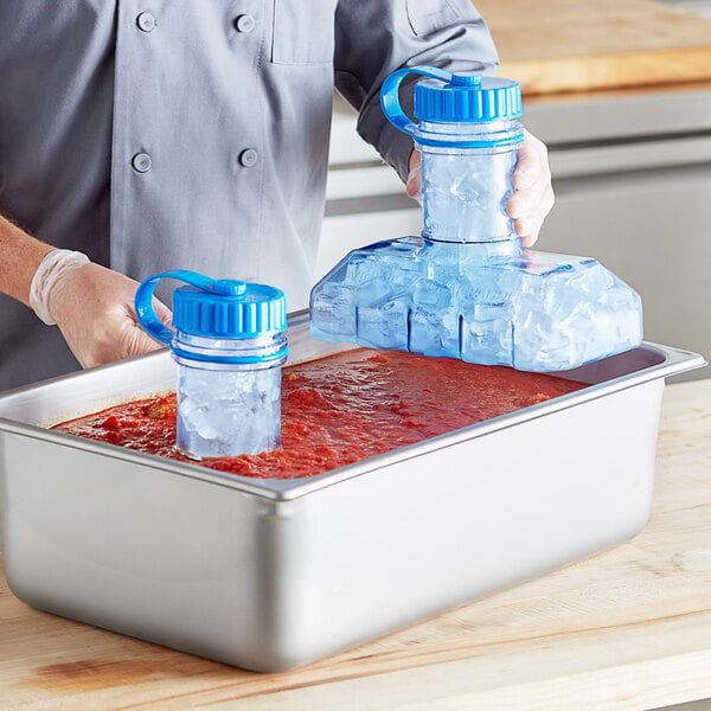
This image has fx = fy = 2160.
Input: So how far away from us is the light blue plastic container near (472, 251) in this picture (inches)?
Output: 77.8 inches
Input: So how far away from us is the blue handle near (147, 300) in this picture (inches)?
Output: 73.3 inches
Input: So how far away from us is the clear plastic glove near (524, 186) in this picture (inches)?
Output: 79.3 inches
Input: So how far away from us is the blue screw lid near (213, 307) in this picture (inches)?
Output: 68.7 inches
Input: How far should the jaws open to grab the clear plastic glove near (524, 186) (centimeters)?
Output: 10.8 centimeters
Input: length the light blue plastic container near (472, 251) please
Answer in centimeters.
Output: 29.1 centimeters
